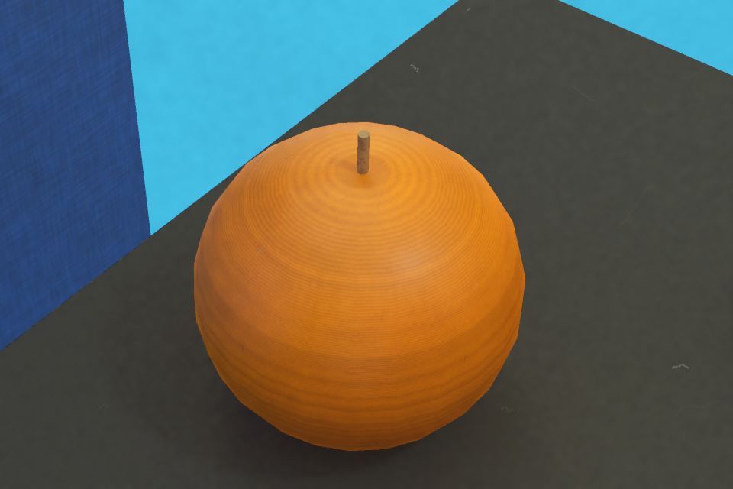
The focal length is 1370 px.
point (198,475) distance from lens = 32.1 centimetres
depth of point (499,251) = 29.6 centimetres
spatial distance point (528,309) to point (499,251) = 6.9 centimetres
point (285,70) or point (458,403) farther away = Point (285,70)
point (391,314) depth (from camera) = 28.1 centimetres
sensor-to-point (528,309) distance = 36.1 centimetres
point (350,375) camera range = 28.4 centimetres
Euclidean distance point (458,403) to point (285,70) = 141.3 centimetres
